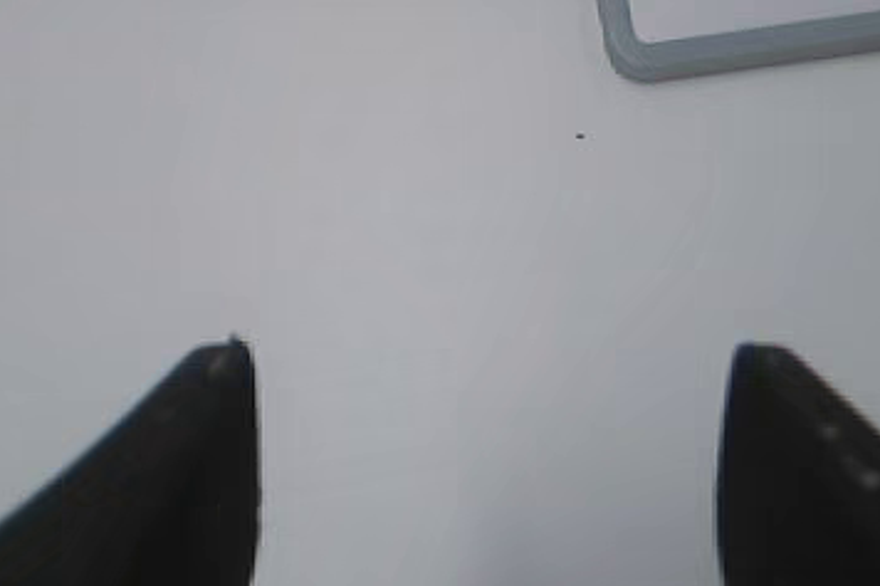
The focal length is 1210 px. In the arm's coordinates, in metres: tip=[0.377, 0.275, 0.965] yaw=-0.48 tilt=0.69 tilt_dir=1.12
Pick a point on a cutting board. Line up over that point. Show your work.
Cutting board: pixel (854, 30)
Going straight down, the gripper lands at: (488, 500)
Offset right in the image ≈ 0.103 m
Offset up in the image ≈ 0.128 m
Image right, in the arm's axes = (cos(yaw), sin(yaw)) = (cos(-0.48), sin(-0.48)) = (0.887, -0.462)
Image up, in the arm's axes = (-sin(yaw), cos(yaw)) = (0.462, 0.887)
Move = offset right × image right + offset up × image up = 0.103 × (0.887, -0.462) + 0.128 × (0.462, 0.887) = (0.150, 0.066) m
Goal = tip + move = (0.377, 0.275) + (0.150, 0.066) = (0.527, 0.341) m
Length of the move = √(0.150² + 0.066²) = 0.164 m
Lined up before the move (within 0.02 m)? 0.164 ≥ 0.02, so no
